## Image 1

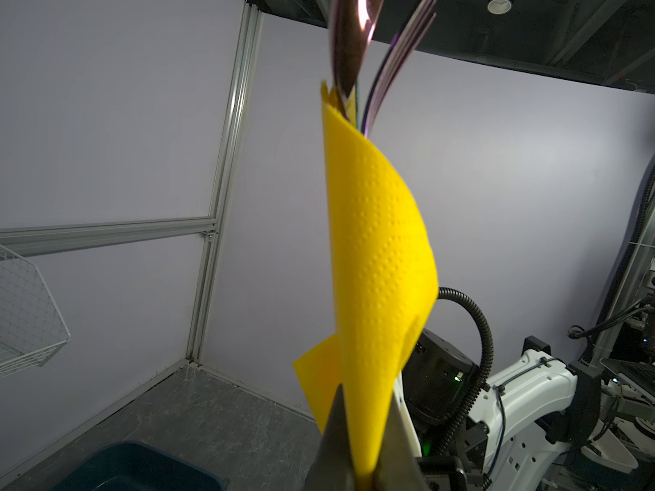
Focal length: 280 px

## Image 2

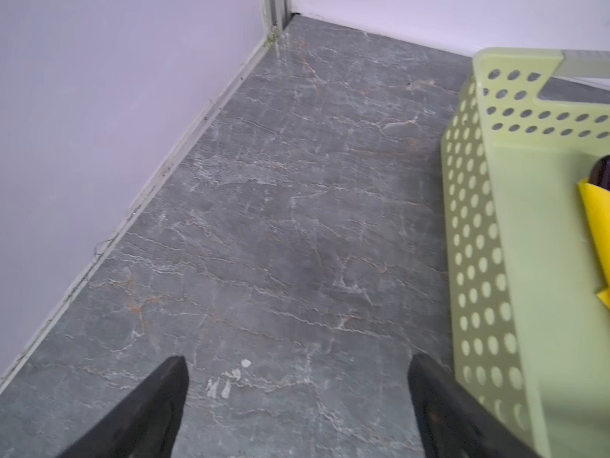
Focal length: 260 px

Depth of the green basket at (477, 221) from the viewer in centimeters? 17.9cm
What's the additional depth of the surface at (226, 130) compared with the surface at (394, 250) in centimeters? 6.7cm
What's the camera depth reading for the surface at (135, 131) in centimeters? 26.3cm
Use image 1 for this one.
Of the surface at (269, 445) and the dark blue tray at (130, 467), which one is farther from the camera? the surface at (269, 445)
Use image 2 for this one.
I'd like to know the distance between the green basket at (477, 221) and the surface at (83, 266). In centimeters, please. 34.6cm
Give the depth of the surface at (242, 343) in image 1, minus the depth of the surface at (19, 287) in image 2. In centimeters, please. 67.0cm
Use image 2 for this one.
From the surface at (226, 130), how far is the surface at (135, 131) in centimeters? 9.5cm
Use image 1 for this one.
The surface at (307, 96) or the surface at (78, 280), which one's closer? the surface at (78, 280)
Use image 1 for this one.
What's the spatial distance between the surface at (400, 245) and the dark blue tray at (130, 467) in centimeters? 71.2cm
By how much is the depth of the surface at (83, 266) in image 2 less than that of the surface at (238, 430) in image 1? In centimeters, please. 44.1cm
